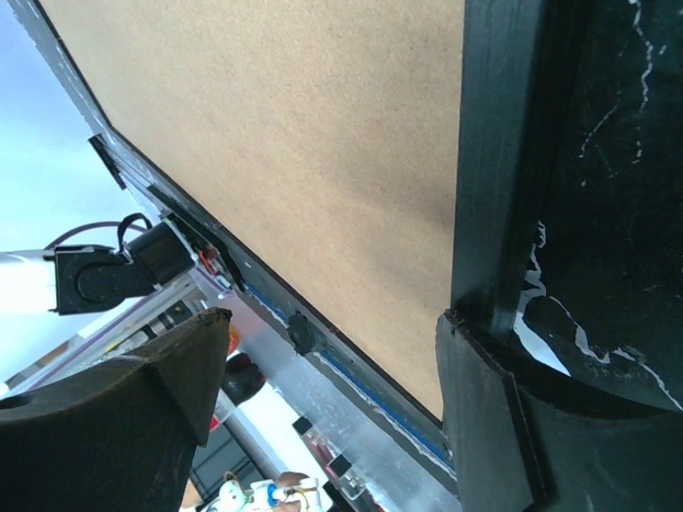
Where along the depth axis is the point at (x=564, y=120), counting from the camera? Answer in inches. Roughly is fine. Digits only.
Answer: 4
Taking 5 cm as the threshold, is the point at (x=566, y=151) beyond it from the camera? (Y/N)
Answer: Y
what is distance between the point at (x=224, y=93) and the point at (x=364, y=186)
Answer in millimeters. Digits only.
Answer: 84
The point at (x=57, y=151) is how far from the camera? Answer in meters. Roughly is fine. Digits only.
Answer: 0.70
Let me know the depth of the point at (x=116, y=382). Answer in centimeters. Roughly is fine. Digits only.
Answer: 8
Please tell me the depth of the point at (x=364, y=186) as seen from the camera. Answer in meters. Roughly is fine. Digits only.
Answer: 0.16
